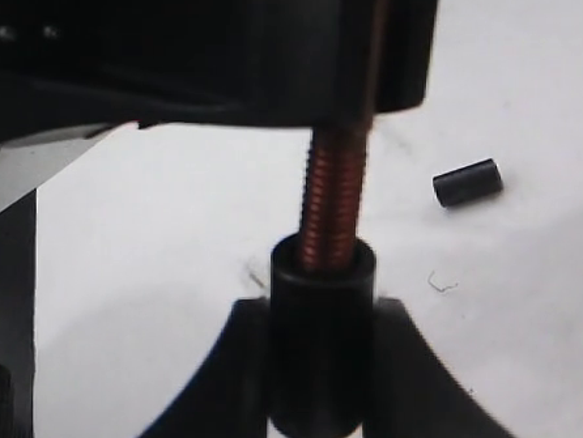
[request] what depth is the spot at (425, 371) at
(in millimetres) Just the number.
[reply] 92
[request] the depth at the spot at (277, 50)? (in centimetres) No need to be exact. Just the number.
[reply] 8
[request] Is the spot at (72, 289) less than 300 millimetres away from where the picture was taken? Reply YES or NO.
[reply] NO.
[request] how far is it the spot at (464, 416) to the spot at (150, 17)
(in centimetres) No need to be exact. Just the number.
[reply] 7
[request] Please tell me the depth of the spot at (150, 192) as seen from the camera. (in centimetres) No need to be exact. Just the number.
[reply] 53
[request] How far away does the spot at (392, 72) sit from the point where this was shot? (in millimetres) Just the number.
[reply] 86
